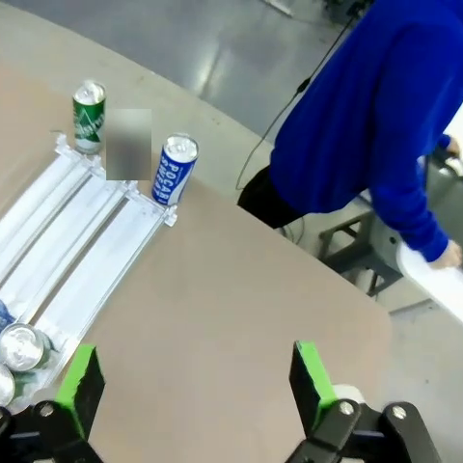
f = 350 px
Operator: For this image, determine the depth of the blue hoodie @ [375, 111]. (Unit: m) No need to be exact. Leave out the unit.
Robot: 0.54
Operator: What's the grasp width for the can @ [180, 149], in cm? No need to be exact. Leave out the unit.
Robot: 5
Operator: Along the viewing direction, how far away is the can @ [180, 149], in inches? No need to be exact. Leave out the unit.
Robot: 19
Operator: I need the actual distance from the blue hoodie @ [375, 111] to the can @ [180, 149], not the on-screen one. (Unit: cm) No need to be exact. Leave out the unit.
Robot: 36
